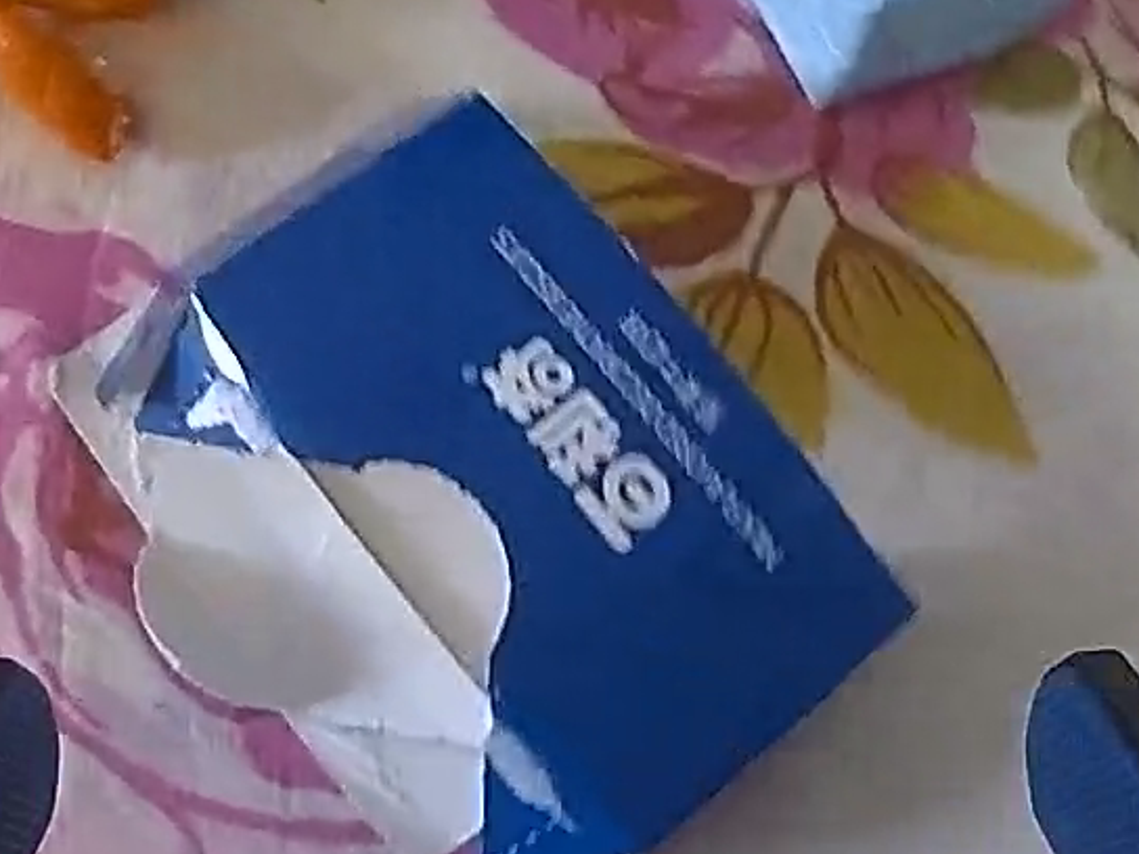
The torn blue biscuit box at (x=461, y=509) has a width of 3.5 in.
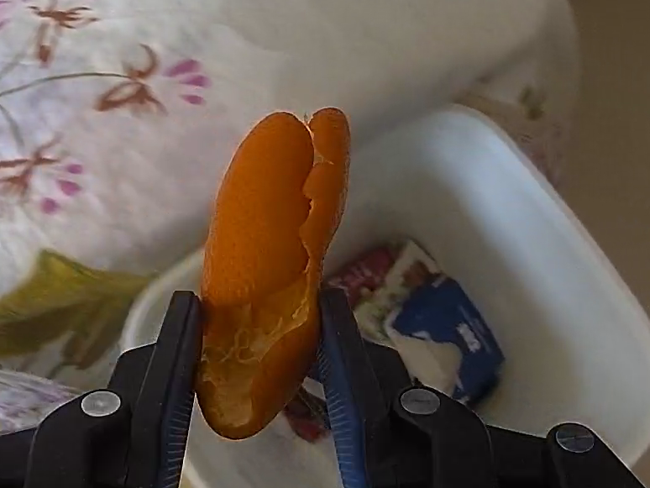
The orange peel at (x=282, y=191) has a width of 1.1 in.
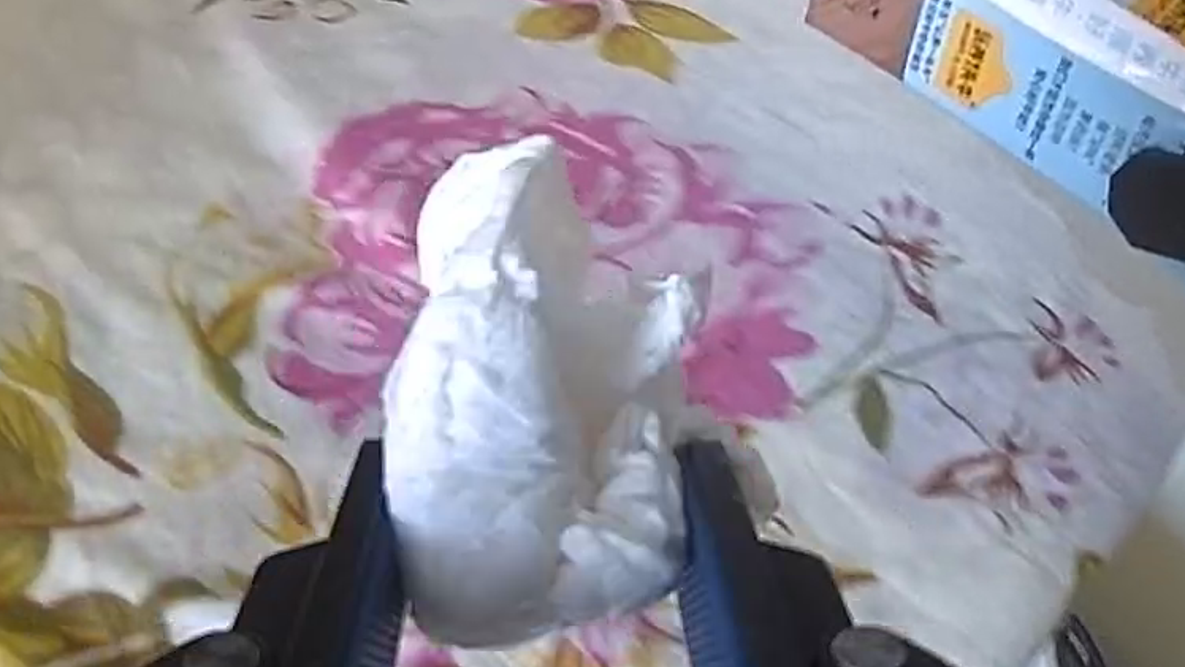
The white tissue at (x=533, y=393) has a width of 1.4 in.
